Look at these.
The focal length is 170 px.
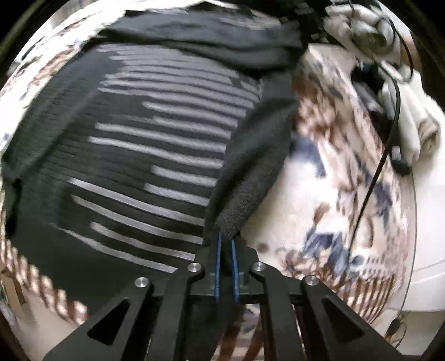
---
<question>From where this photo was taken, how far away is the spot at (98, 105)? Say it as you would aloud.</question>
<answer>Sixteen centimetres</answer>
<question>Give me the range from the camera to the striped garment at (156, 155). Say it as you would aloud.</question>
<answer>Fifteen centimetres</answer>
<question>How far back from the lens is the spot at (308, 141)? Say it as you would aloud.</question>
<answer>Twenty centimetres</answer>
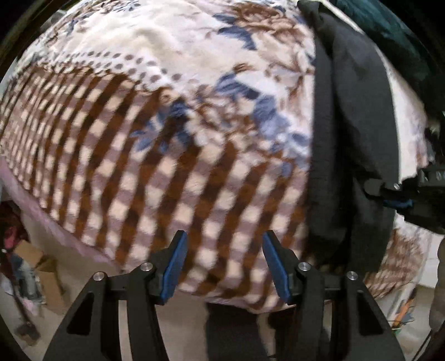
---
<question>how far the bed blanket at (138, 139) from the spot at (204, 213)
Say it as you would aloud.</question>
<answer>Nine centimetres</answer>
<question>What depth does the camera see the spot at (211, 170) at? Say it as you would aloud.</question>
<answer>Fifteen centimetres</answer>
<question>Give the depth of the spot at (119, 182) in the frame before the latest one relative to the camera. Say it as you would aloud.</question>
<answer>Fourteen centimetres</answer>
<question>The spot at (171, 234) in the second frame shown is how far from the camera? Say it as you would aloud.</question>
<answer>Fourteen centimetres</answer>
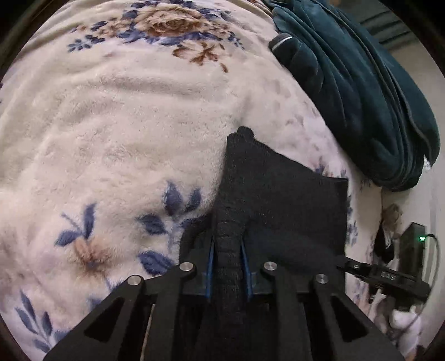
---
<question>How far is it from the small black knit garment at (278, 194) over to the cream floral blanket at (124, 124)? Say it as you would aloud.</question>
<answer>Fourteen centimetres</answer>
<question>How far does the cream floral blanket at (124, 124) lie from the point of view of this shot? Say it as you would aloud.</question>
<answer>Nine centimetres</answer>
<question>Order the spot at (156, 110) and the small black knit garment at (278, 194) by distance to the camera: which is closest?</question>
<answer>The spot at (156, 110)</answer>
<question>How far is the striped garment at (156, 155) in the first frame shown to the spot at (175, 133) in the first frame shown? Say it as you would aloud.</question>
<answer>Three centimetres</answer>
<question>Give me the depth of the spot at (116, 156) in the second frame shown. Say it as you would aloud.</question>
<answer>Fourteen centimetres</answer>
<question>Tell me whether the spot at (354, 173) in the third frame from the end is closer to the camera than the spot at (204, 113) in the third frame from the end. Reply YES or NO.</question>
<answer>NO</answer>
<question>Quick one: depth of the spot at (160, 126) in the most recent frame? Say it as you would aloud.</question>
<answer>Ten centimetres</answer>
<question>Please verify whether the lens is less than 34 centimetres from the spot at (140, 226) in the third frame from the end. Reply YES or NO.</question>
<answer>YES</answer>
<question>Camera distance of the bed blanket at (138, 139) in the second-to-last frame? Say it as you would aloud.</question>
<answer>Fourteen centimetres</answer>
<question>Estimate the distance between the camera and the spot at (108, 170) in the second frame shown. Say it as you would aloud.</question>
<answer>Fourteen centimetres</answer>
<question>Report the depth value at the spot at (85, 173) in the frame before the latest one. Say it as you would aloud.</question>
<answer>Thirteen centimetres</answer>
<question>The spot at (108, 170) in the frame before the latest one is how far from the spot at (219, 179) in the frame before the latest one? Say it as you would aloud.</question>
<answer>Eleven centimetres</answer>
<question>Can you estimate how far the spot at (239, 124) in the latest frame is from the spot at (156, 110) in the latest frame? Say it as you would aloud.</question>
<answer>Seven centimetres</answer>
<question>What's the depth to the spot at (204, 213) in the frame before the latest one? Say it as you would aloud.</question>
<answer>Fifteen centimetres</answer>
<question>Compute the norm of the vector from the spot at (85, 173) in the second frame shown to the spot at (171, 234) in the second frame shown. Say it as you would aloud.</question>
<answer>Eleven centimetres</answer>
